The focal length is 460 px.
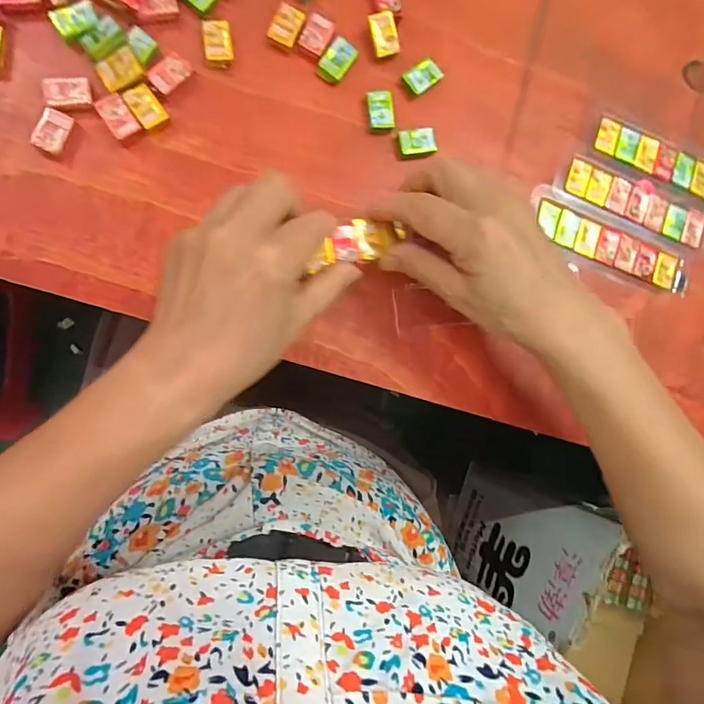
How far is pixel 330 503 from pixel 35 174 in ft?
0.932

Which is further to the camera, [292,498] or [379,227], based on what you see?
[292,498]

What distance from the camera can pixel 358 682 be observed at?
7.32 inches

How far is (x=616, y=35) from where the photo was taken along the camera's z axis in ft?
1.169

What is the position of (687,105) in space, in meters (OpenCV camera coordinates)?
(0.264, -0.193, 0.363)

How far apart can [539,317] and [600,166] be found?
175 mm

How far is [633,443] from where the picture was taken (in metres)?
0.254

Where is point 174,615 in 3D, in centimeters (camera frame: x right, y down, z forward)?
(-7.6, 11.2, 19.8)

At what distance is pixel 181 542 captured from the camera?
30.2cm

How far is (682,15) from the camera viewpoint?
1.197ft

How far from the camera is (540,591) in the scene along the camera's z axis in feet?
1.485

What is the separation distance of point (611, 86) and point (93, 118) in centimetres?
36.8

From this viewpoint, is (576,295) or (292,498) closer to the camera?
(576,295)

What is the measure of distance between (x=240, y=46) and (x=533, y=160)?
0.716 feet

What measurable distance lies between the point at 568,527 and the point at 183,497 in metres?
0.361

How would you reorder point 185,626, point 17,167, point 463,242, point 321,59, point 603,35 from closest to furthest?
point 185,626 < point 463,242 < point 17,167 < point 321,59 < point 603,35

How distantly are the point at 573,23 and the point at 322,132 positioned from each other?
213 mm

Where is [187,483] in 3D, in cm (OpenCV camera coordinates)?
(-11.6, 9.3, 32.8)

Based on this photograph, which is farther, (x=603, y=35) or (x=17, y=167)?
(x=603, y=35)

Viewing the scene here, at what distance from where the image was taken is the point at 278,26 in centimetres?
30.5

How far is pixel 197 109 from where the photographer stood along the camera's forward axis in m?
0.303

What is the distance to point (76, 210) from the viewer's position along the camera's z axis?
286 millimetres

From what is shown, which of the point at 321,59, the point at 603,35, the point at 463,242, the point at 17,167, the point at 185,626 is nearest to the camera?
the point at 185,626
